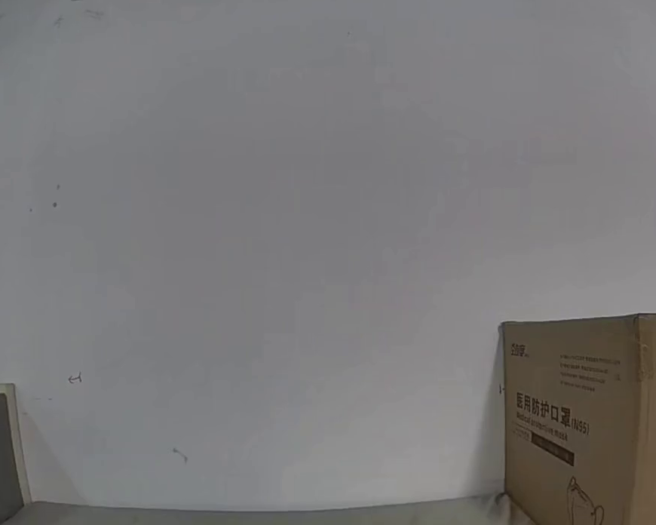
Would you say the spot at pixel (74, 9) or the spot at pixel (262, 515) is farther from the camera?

The spot at pixel (74, 9)

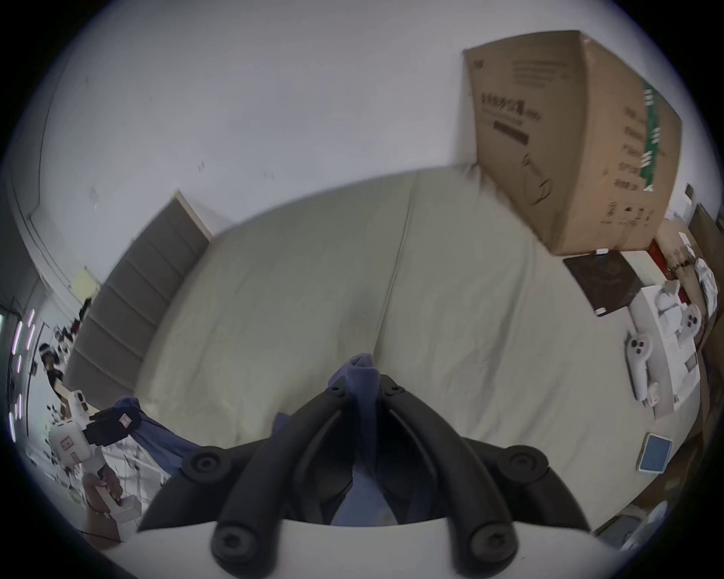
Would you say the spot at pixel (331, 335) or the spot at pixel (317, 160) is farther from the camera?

The spot at pixel (317, 160)

